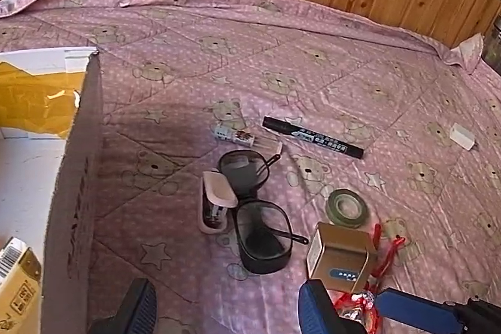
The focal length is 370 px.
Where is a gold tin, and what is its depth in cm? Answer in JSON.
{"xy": [340, 261], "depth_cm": 29.4}
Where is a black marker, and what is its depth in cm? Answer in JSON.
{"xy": [313, 138], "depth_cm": 44.1}
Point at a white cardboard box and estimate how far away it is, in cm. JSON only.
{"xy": [73, 170], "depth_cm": 24.0}
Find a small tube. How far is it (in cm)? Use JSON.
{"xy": [235, 133], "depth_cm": 42.2}
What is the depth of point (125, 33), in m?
0.525
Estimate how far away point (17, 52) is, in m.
0.290
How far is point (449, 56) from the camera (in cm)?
71.3
